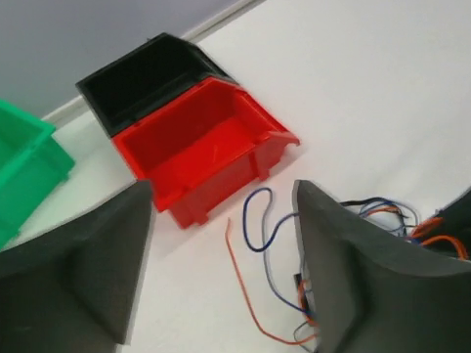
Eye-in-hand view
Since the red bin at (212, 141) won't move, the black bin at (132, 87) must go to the right in the image to meet it.
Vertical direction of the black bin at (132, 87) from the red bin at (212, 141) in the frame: up
